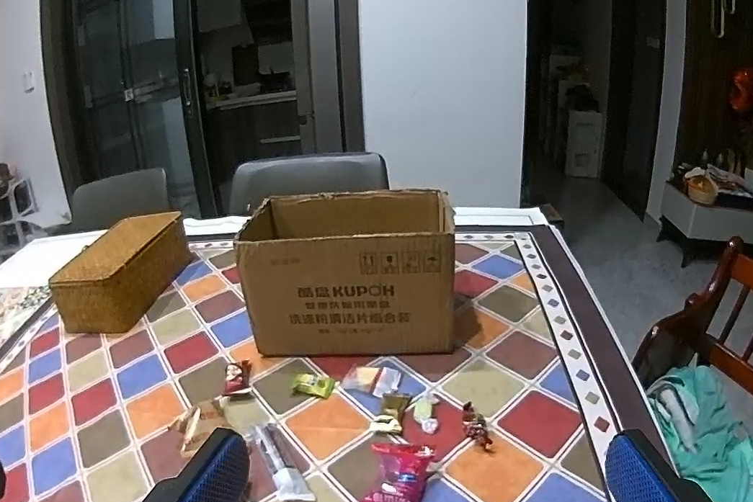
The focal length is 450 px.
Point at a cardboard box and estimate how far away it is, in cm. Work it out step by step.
Position in the image: (339, 274)
Edges: (240, 276), (453, 270)
Size in the image = √((453 − 240)² + (276 − 270)²) = 213 px
Real size ≈ 22.6 cm
Depth = focal length × real size ÷ size in the image = 450 × 22.6 ÷ 213 = 47.7 cm
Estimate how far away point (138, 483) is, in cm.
33.8
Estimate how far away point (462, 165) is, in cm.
161.7
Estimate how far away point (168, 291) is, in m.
0.651
